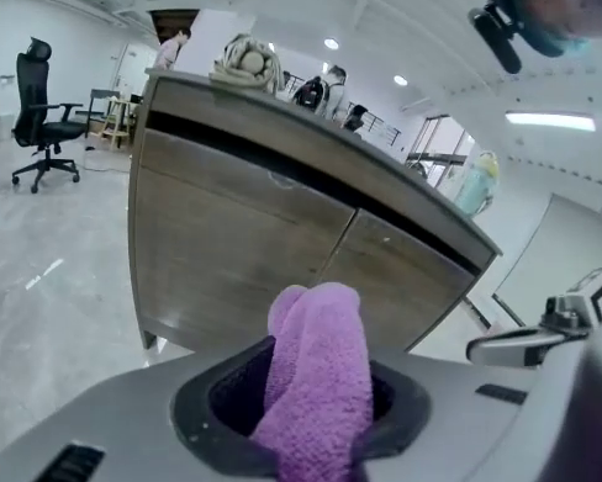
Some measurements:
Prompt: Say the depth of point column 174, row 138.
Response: About 23.2 centimetres from the camera.

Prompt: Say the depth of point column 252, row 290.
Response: About 35.8 centimetres from the camera.

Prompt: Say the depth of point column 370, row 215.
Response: About 29.9 centimetres from the camera.

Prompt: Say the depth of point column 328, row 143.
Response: About 24.8 centimetres from the camera.

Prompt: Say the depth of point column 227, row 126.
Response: About 23.1 centimetres from the camera.

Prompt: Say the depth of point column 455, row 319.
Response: About 188.1 centimetres from the camera.

